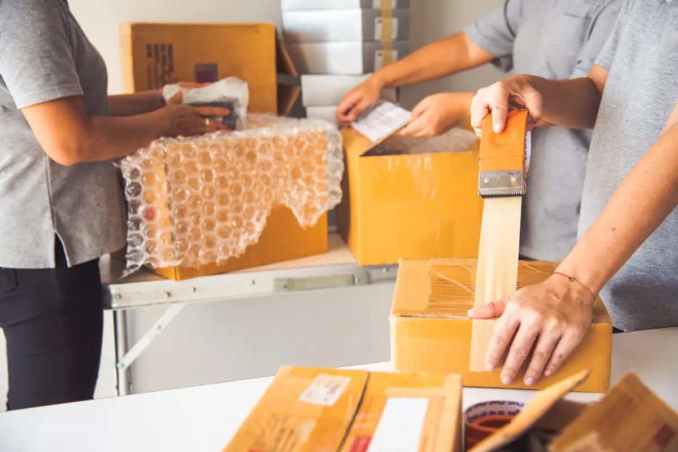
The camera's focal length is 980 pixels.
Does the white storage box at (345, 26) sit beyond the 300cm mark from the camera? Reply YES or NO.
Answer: NO
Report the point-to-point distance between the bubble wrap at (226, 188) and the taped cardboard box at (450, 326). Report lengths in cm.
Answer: 75cm
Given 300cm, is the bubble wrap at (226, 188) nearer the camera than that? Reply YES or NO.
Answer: YES
